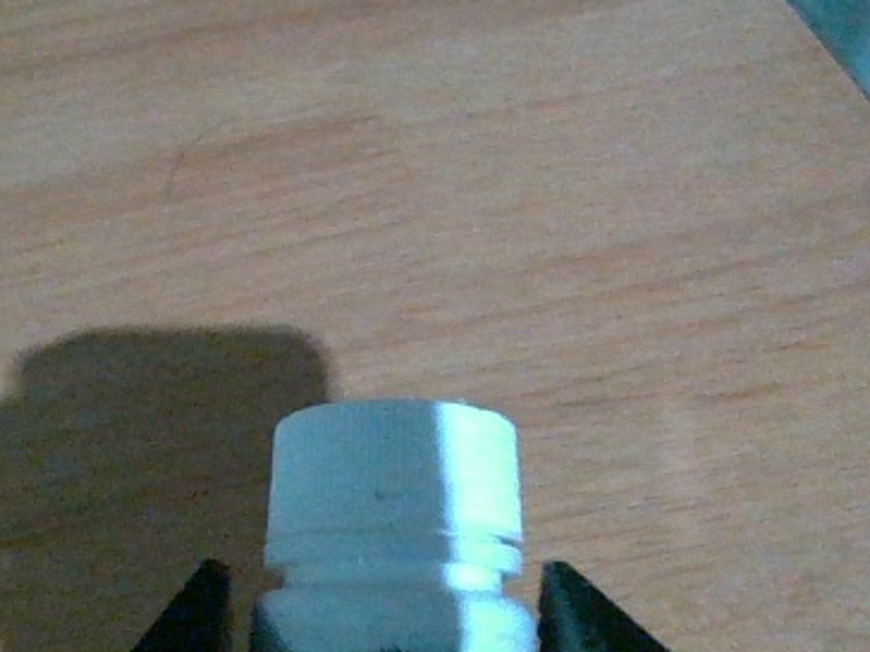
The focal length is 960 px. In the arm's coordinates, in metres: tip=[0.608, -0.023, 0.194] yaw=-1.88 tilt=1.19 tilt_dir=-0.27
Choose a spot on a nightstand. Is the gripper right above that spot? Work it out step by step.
Nightstand: at (256, 87)
Going straight down, the gripper lands at: (376, 597)
Offset right in the image ≈ -0.018 m
Offset up in the image ≈ 0.106 m
Image right, in the arm's axes = (cos(yaw), sin(yaw)) = (cos(-1.88), sin(-1.88)) = (-0.304, -0.953)
Image up, in the arm's axes = (-sin(yaw), cos(yaw)) = (0.953, -0.304)
Move = offset right * image right + offset up * image up = -0.018 * (-0.304, -0.953) + 0.106 * (0.953, -0.304) = (0.106, -0.015) m
Goal = tip + move = (0.608, -0.023) + (0.106, -0.015) = (0.714, -0.038) m
Length of the move = sqrt(0.106^2 + (-0.015)^2) = 0.107 m
Lined up (within 0.02 m)? 0.107 >= 0.02, so no
